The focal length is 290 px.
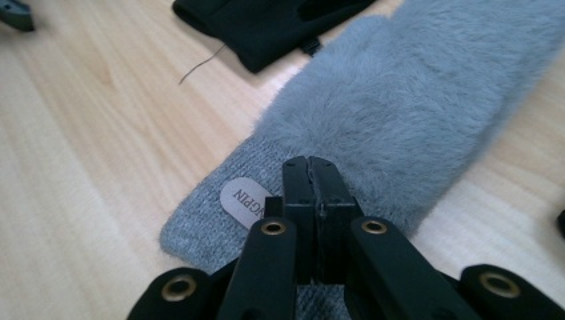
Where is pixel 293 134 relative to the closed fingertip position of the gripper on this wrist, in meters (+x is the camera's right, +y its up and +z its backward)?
(-0.003, 0.019, -0.027)

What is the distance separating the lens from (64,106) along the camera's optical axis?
0.181 m

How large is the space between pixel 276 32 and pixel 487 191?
0.464ft

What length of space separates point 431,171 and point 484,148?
4.8 cm

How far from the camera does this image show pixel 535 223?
12.7 cm

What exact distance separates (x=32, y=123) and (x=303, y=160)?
178 millimetres

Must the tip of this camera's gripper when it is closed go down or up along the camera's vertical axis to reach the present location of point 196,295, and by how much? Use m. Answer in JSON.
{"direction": "down", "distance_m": 0.019}

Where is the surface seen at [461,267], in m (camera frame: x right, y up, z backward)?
(0.076, -0.046, -0.122)

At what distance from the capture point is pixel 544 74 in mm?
160

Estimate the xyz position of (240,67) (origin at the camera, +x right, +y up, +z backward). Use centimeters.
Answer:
(-2.6, 5.8, -18.2)

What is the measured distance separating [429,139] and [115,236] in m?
0.153

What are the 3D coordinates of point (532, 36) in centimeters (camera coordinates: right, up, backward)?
(12.1, 6.0, -13.9)

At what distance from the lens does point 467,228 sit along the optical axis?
5.06 inches

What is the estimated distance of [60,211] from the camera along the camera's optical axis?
150 mm

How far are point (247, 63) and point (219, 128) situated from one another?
0.044m

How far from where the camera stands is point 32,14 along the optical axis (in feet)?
0.753

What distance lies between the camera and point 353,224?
7.0 cm

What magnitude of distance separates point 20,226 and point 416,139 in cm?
19.8

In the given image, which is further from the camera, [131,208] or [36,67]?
[36,67]

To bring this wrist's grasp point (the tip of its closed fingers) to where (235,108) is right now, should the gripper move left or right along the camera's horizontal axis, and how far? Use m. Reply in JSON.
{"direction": "left", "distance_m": 0.036}

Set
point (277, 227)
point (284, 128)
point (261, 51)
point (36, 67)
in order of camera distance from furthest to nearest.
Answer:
point (36, 67), point (261, 51), point (284, 128), point (277, 227)

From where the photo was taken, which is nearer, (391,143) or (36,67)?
(391,143)

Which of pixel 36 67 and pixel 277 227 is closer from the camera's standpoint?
pixel 277 227

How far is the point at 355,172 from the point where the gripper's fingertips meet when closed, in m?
0.024

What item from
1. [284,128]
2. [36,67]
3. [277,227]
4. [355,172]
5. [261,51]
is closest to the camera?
[277,227]

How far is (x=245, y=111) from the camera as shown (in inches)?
6.56

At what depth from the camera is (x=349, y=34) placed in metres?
0.171
